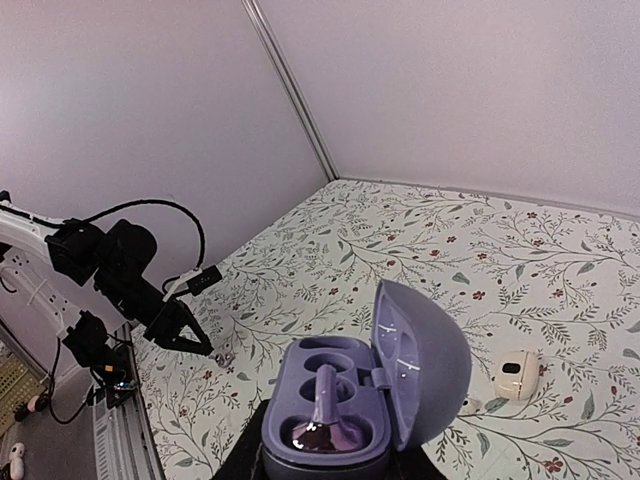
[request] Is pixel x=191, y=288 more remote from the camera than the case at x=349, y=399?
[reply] Yes
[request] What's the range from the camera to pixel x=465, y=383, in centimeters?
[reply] About 6.3 centimeters
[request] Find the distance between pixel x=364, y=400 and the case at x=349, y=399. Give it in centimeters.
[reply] About 0.3 centimeters
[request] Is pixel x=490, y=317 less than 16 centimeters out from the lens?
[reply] No
